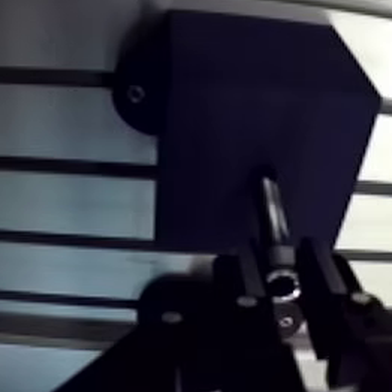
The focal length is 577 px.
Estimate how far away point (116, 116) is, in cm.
26.9
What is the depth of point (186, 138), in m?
0.196
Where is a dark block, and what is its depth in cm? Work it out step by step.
Position in the image: (256, 134)
Edge pixels: (160, 131), (372, 130)
Span in pixels = √((372 - 160)² + (131 - 130)²) = 212 px
Actual span ≈ 7.5 cm
Depth = focal length × actual span / span in pixels = 577 × 7.5 / 212 = 20.4 cm
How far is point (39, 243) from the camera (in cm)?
32.1
